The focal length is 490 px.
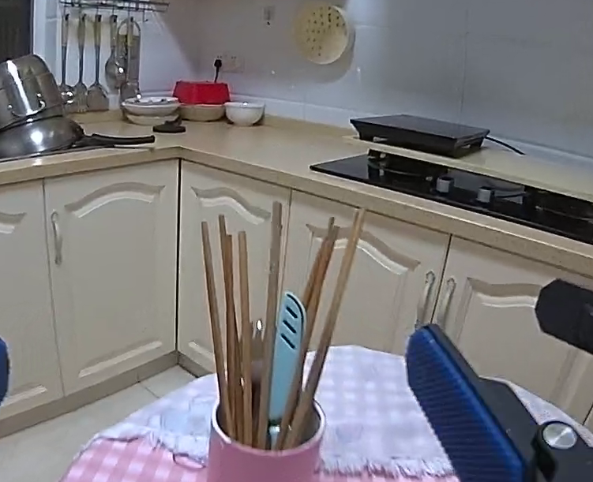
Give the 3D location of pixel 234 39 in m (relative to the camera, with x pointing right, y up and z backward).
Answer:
(-0.237, 0.823, -1.853)

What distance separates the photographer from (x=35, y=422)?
120.2cm

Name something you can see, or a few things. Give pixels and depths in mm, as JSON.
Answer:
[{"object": "pink cup", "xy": [263, 473], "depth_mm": 297}, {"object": "light-blue utensil", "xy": [287, 355], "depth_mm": 357}, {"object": "stove", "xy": [478, 197], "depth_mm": 981}]

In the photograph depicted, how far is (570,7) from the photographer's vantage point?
1.107m

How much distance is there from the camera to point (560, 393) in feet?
2.758

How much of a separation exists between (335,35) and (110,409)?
142.9 cm

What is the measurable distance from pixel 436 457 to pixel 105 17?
1.765 metres

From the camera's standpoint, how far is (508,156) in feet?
3.997

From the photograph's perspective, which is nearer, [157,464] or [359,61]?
[157,464]

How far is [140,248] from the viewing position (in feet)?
4.395

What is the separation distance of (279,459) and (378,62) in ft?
4.757

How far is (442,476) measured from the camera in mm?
410

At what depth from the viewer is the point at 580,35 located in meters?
1.114

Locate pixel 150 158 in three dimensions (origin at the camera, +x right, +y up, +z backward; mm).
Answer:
(-397, 224, -1274)

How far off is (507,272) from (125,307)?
1.041 meters

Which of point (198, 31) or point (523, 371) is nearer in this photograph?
point (523, 371)

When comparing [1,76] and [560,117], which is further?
[560,117]

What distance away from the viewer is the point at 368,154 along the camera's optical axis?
135.6 cm
